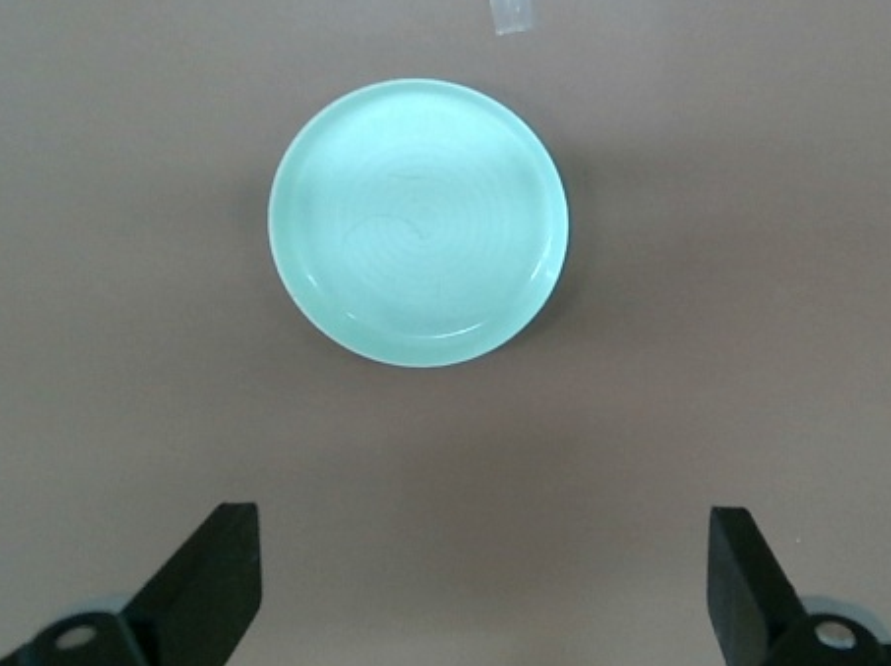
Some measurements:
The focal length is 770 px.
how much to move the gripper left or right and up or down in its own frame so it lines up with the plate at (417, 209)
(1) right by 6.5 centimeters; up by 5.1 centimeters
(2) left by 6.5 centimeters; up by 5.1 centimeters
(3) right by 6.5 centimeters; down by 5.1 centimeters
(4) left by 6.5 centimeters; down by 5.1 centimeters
(2) left by 6.5 centimeters; up by 5.1 centimeters
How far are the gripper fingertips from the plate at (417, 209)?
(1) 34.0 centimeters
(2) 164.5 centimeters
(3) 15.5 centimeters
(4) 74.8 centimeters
(1) 34.0 centimeters
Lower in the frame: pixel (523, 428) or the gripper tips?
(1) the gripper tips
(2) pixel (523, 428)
(1) the gripper tips
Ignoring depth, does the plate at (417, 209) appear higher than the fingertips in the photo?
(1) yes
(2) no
(1) yes
